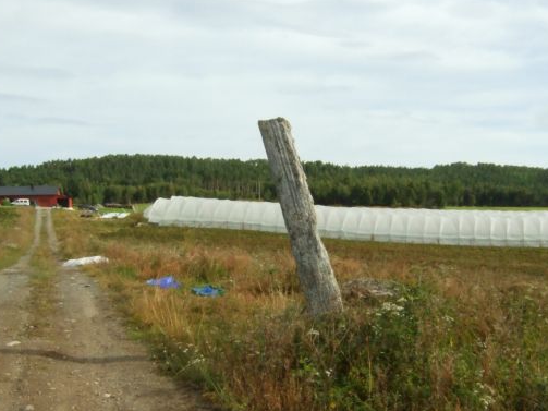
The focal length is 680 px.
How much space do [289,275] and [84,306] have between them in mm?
4058

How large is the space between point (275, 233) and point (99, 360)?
43.5 m

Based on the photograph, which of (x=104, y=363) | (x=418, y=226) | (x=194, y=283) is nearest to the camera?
(x=104, y=363)

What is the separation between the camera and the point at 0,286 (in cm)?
1479

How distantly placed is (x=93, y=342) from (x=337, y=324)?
3.81 meters

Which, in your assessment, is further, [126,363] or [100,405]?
[126,363]

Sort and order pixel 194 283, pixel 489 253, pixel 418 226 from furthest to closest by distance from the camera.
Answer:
pixel 418 226, pixel 489 253, pixel 194 283

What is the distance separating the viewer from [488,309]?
7.74m

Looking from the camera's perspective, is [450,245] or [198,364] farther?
[450,245]

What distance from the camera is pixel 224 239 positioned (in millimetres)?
45222

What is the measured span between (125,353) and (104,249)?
55.8 feet

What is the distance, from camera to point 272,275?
13.5 meters

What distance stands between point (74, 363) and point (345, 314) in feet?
10.8

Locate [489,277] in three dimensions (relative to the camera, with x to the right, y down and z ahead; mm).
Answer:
(4764, 1590, 14945)

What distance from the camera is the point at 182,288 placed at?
14.2 m

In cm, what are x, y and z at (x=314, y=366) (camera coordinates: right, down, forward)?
(38, 152, 637)

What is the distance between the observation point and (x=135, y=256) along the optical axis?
18.7m

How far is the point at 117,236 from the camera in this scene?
45.1 m

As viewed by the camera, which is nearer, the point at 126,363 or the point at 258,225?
the point at 126,363

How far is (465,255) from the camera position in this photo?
3756cm

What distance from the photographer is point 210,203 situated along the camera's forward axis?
5822cm

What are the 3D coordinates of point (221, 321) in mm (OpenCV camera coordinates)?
(-703, 1556, 9161)

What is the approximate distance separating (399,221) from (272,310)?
39.1 metres
